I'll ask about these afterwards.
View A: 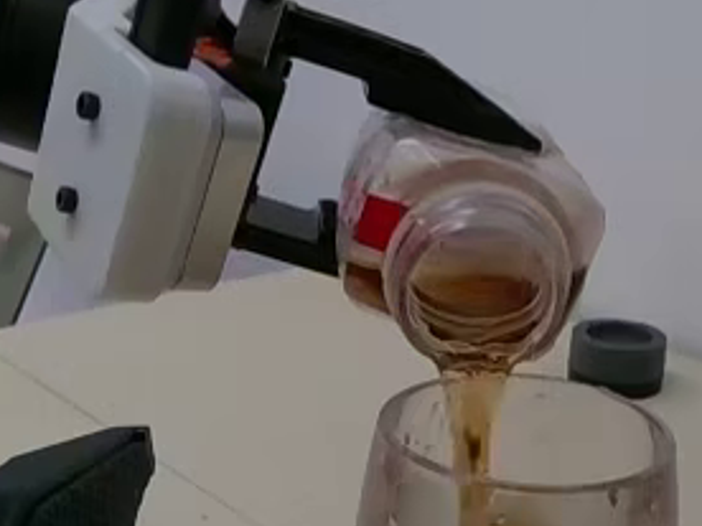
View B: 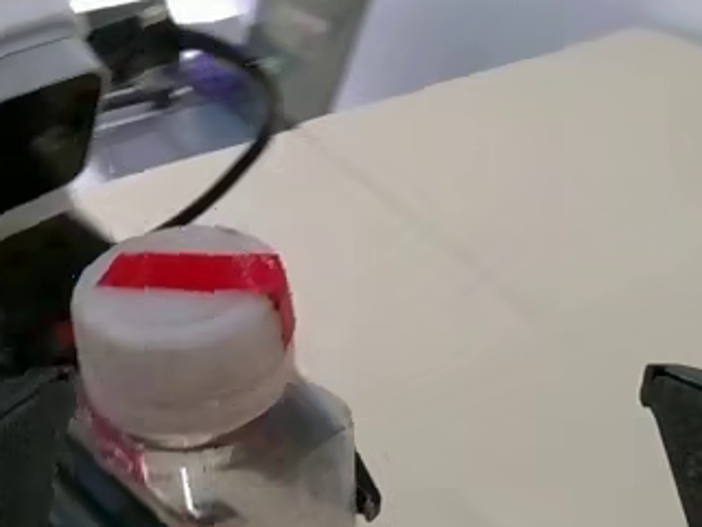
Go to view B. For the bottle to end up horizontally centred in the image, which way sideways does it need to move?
Right.
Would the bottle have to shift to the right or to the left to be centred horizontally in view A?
Left.
